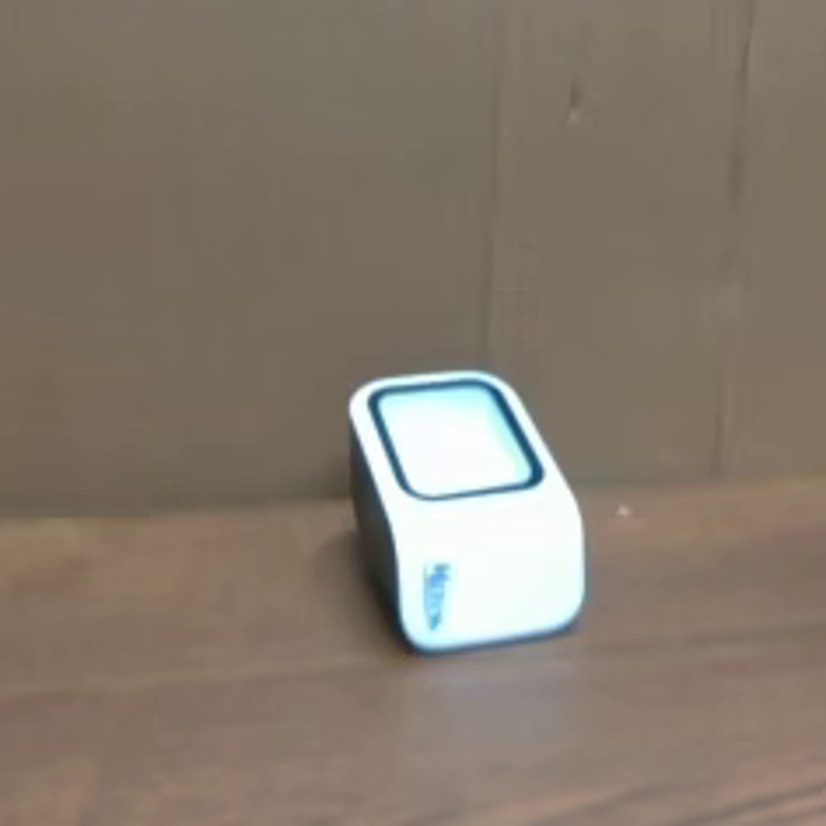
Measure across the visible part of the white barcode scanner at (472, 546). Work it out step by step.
Physical size ≈ 13.5 cm
Endpoints: (446, 377), (487, 643)
Apparent size = √((487 - 446)² + (643 - 377)²) = 269 px
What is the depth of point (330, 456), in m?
0.668
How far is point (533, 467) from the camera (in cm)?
54.5
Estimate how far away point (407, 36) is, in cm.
61.1
